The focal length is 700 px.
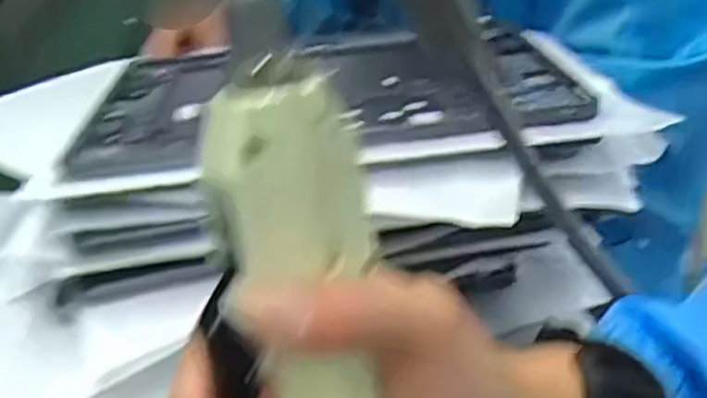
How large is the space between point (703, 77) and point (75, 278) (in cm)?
45.2

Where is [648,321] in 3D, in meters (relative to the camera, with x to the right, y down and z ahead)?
(0.114, 0.047, 0.269)

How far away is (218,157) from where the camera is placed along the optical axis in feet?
0.544

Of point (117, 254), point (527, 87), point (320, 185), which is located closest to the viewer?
point (320, 185)

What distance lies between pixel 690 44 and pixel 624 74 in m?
0.050

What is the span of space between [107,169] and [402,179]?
137 millimetres

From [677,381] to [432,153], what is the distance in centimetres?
12.9

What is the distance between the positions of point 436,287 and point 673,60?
38.9 centimetres

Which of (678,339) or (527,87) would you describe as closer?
(678,339)

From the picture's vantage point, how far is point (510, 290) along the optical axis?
372mm

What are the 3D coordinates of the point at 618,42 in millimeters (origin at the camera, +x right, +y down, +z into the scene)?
(197, -116, 517)

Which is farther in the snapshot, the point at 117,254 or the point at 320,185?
the point at 117,254

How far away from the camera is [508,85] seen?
0.375 meters

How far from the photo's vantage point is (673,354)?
258mm

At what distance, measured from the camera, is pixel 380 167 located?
307 mm

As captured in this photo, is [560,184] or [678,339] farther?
[560,184]

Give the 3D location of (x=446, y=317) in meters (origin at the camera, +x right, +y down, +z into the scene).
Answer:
(0.025, 0.033, 0.190)

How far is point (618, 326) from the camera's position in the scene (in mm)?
265

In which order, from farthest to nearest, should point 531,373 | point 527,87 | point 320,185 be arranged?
1. point 527,87
2. point 531,373
3. point 320,185

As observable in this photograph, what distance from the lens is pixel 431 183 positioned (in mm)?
310

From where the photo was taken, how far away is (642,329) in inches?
10.40

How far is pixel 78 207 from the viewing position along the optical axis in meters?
0.309

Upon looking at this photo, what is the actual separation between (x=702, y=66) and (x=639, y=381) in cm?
33.7
